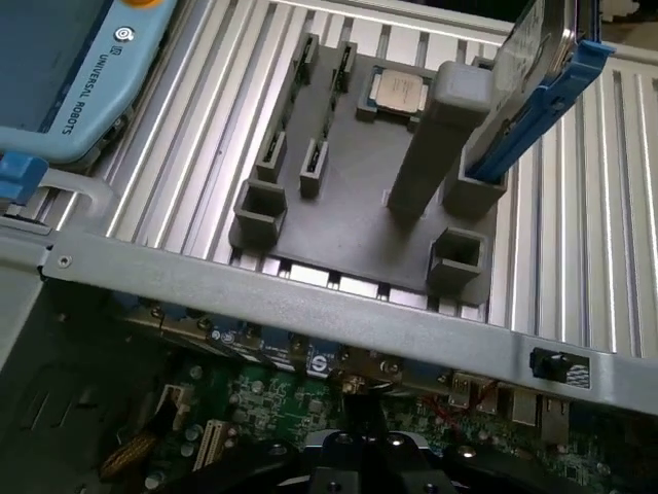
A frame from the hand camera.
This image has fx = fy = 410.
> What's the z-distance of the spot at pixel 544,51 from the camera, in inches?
Depth: 9.3 in.
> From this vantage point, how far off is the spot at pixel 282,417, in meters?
Looks like 0.261 m.
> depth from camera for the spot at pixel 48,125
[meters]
About 0.310 m.
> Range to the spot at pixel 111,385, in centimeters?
Estimated at 19.6 cm.
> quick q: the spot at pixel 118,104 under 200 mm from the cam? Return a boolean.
False
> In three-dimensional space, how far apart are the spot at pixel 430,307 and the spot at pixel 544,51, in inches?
The distance is about 7.4 in.
